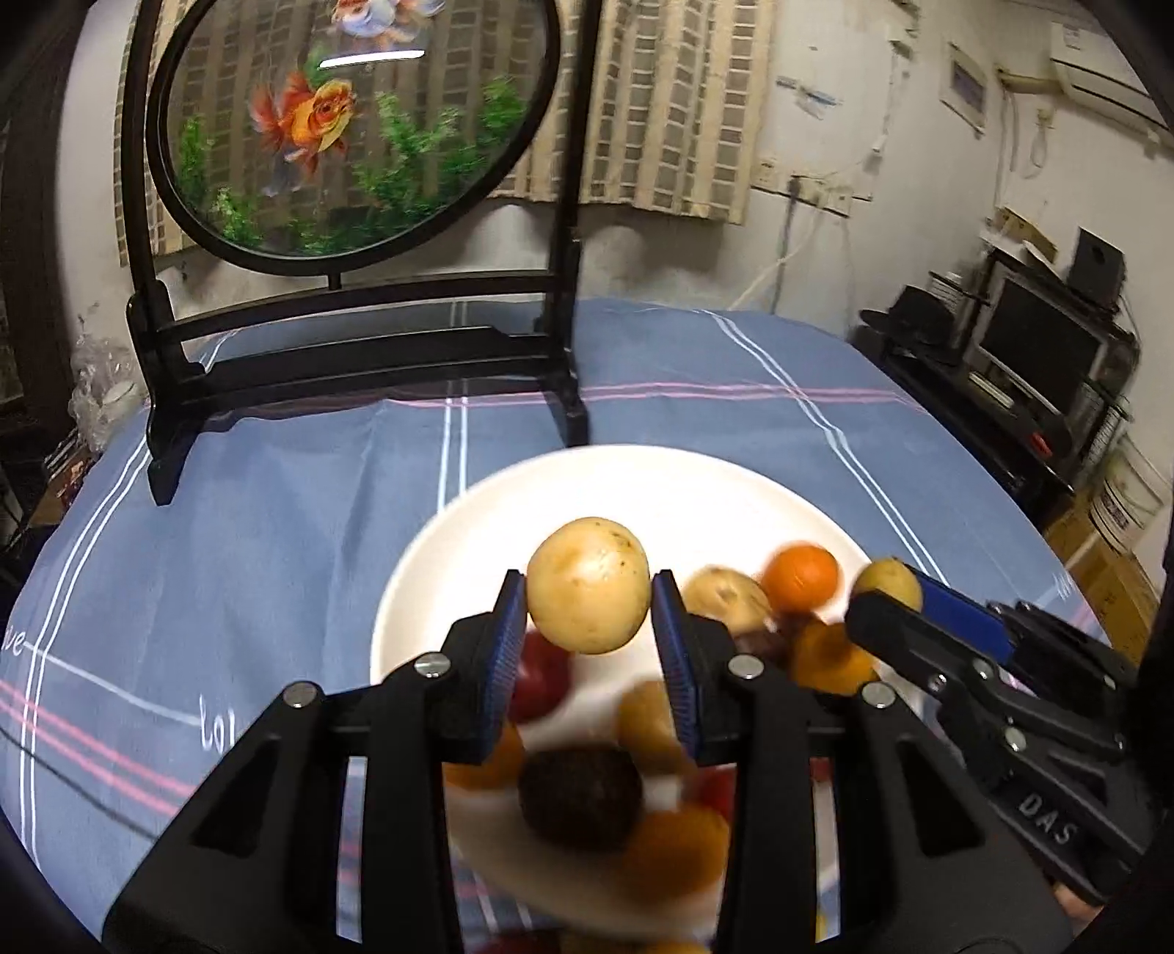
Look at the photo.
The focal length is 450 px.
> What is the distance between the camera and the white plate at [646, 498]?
Somewhere near 10.5in.
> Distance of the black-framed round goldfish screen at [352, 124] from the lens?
Looks like 8.0in.
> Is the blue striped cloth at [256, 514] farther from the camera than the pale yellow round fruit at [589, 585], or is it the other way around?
The blue striped cloth is more distant.
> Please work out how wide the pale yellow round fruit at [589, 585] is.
I'd put it at 1.3in.
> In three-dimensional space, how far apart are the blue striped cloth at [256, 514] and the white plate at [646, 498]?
Best guess: 9.8in.
